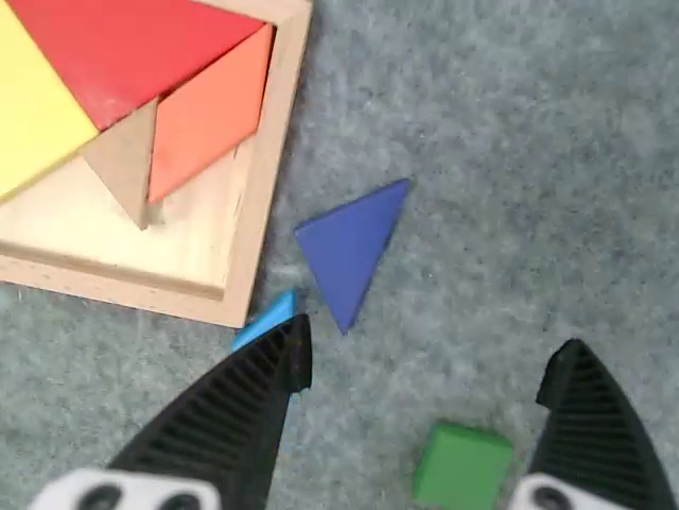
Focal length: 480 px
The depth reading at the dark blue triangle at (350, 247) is 18.7 cm.
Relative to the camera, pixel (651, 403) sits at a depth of 21.2 cm.
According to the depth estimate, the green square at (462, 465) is 20.9 cm from the camera.
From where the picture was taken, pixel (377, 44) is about 17.7 cm away.
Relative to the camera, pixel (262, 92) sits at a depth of 17.5 cm.
